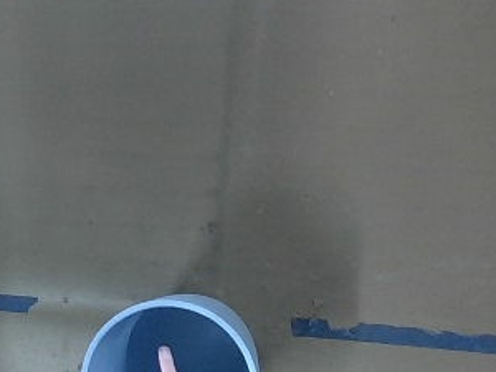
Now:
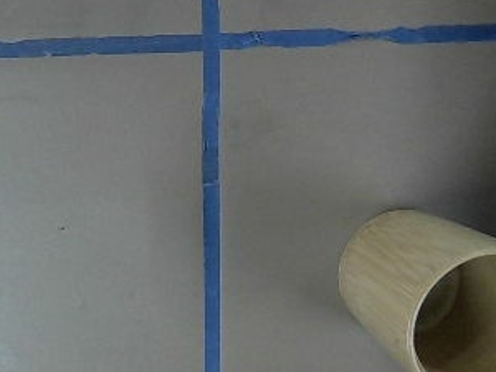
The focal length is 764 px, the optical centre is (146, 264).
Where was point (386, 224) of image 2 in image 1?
out of view
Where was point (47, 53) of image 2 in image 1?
out of view
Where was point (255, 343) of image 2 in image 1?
out of view
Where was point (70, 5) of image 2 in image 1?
out of view
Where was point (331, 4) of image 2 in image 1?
out of view
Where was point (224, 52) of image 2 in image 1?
out of view
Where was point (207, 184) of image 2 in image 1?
out of view
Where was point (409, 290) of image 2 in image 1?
out of view
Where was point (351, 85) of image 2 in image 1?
out of view
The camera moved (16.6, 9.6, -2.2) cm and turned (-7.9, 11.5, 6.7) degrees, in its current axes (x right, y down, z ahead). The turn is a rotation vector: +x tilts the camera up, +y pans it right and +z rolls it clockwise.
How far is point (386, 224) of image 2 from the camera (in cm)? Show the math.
In image 1: out of view, so can't triangulate
Depth ≈ 45.3 cm
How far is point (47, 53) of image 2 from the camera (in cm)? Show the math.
In image 1: out of view, so can't triangulate
Depth ≈ 45.3 cm
